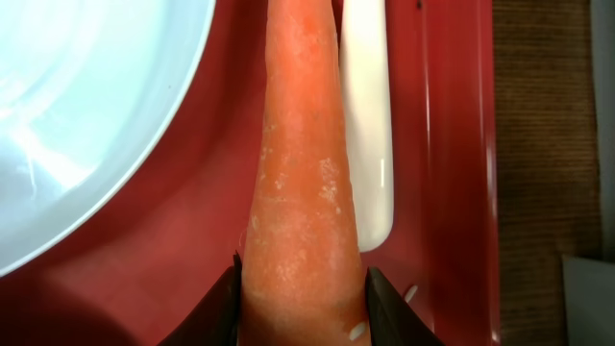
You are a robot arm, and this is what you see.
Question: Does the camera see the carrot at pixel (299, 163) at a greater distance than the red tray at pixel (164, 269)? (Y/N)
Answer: N.

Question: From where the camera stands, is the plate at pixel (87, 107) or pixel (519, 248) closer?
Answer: The plate at pixel (87, 107).

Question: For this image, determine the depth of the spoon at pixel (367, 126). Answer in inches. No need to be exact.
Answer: 4 inches.

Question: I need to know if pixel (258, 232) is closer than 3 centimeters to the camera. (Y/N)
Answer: N.

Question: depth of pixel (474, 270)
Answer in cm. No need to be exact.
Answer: 10 centimeters.

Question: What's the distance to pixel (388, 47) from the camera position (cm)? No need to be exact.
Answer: 11 centimeters.

